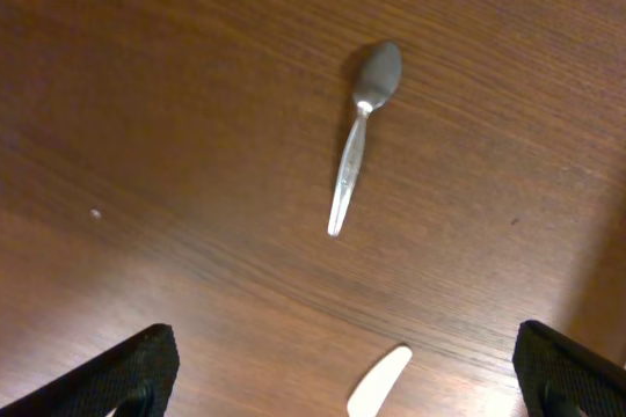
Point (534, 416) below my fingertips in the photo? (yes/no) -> Yes.
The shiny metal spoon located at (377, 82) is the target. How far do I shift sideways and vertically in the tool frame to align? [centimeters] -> You'd move 1.8 cm to the right and 4.0 cm up.
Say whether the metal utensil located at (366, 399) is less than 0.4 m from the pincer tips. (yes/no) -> Yes
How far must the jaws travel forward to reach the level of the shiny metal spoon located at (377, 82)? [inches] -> 6.9 in or so.
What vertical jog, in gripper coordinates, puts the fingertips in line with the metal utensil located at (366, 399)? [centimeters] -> The TCP, moving up or down in the gripper frame to center on the metal utensil located at (366, 399), needs to go 20.0 cm down.
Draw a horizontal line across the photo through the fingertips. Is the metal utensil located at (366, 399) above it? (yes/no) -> No.
